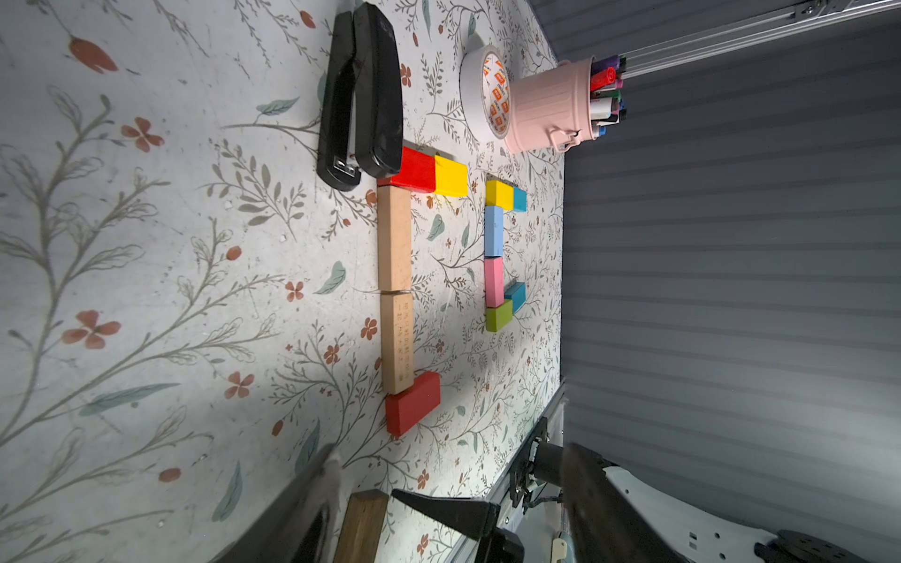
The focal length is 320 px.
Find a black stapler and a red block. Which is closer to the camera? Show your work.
Black stapler: pixel (364, 67), depth ≈ 18.6 cm
Red block: pixel (408, 405), depth ≈ 26.5 cm
Compare the depths: 18.6 < 26.5
Closer: black stapler
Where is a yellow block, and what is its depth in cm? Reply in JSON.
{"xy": [452, 180], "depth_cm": 30.5}
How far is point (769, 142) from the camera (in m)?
0.62
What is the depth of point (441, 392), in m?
0.33
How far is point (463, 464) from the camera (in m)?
0.38
